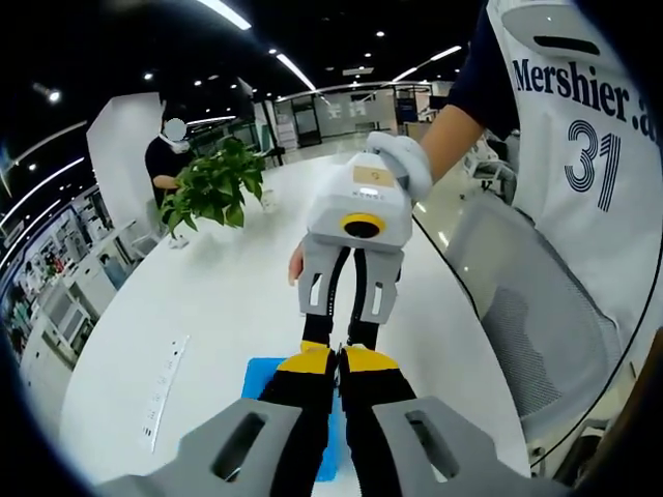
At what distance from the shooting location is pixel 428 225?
7.281 ft

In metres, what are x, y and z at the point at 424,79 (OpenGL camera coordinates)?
(2.552, 4.950, -4.501)

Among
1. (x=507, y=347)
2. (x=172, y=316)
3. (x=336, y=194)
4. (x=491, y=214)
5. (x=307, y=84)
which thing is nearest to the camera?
(x=336, y=194)

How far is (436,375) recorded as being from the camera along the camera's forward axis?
0.820 feet

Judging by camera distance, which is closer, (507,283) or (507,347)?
(507,347)

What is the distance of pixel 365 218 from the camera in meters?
0.131

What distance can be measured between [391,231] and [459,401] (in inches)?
10.17

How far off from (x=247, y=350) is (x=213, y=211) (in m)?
0.405

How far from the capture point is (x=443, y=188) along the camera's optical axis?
9.621ft

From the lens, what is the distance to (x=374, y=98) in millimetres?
5236

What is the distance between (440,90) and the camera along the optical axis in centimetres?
442.5

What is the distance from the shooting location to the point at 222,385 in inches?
10.89

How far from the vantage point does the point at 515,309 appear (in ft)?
0.882

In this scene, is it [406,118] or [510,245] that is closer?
[510,245]

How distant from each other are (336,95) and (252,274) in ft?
21.681

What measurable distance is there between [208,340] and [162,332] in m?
0.170

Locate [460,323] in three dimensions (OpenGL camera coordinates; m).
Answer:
(0.208, -0.123, -0.309)

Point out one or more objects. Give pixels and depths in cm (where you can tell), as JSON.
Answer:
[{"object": "mesh chair", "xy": [528, 300]}, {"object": "potted plant", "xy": [212, 186], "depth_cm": 51.7}]
